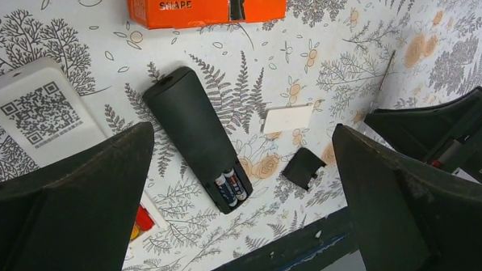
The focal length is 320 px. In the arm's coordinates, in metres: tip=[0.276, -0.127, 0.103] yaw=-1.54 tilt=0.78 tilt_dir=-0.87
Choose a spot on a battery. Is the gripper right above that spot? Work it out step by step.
Battery: pixel (239, 190)
Where the gripper would land: (174, 82)
Gap right in the image ≈ 0.053 m
Gap up in the image ≈ -0.119 m
Image right, in the arm's axes = (cos(yaw), sin(yaw)) = (cos(-1.54), sin(-1.54)) = (0.031, -1.000)
Image up, in the arm's axes = (-sin(yaw), cos(yaw)) = (1.000, 0.031)
Move = gap right × image right + gap up × image up = 0.053 × (0.031, -1.000) + (-0.119) × (1.000, 0.031) = (-0.117, -0.057) m
Target = tip + move = (0.276, -0.127) + (-0.117, -0.057) = (0.159, -0.184) m
Length of the move = √((-0.117)² + (-0.057)²) = 0.130 m
Lined up (within 0.02 m)? 0.130 ≥ 0.02, so no
